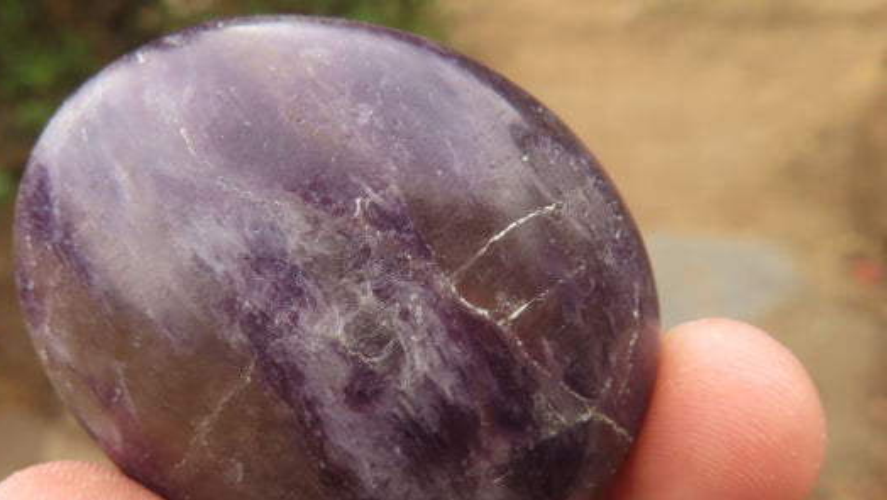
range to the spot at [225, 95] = 150 mm
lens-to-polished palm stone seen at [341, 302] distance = 146 mm
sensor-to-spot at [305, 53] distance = 152 mm
